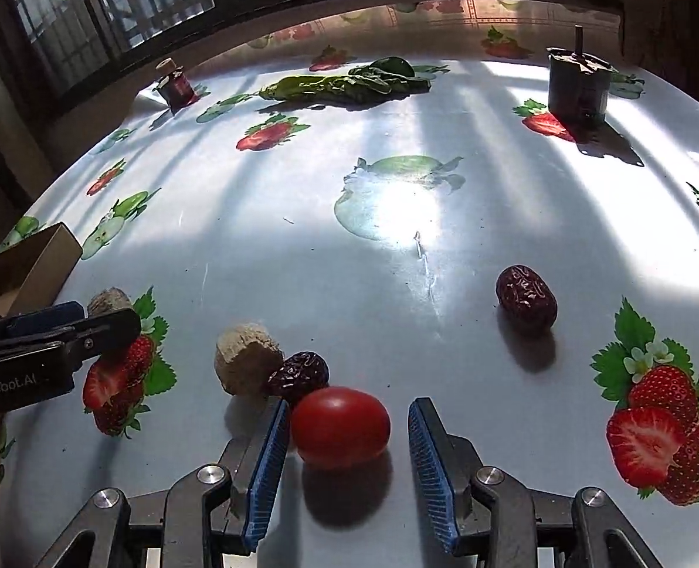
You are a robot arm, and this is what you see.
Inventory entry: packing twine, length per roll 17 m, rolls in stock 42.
**how much deeper in the frame is the spot at pixel (x=487, y=238) than the dark wrinkled date located at (x=301, y=370)
Give it in millimeters.**
45 mm

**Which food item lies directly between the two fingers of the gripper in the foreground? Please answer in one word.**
Tomato

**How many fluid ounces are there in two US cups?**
16 fluid ounces

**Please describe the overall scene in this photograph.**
A robotic gripper with blue-lined fingers is positioned over a table whose pale covering is printed with fruit. A shiny red tomato lies between the fingers, with wrinkled dark fruits and a rough beige lump nearby. Green leaves and two small dark objects stand or lie farther back, and sunlight falls across the table.

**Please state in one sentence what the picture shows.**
The picture shows a robotic gripper reaching towards small food items on a sunlit table with a fruit-patterned covering.

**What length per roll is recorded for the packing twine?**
17 m

